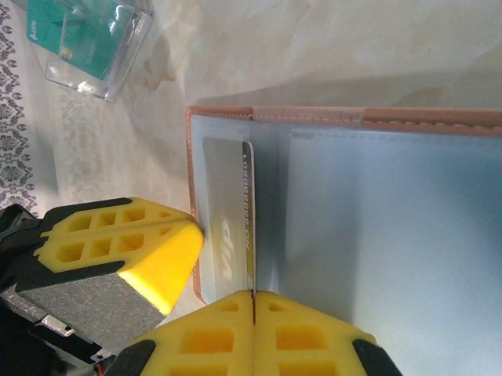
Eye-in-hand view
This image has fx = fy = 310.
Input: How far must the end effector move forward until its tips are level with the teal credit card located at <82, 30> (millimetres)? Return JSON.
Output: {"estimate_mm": 160}
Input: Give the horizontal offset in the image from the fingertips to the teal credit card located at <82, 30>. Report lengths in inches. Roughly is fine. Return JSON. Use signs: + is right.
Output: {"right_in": -4}
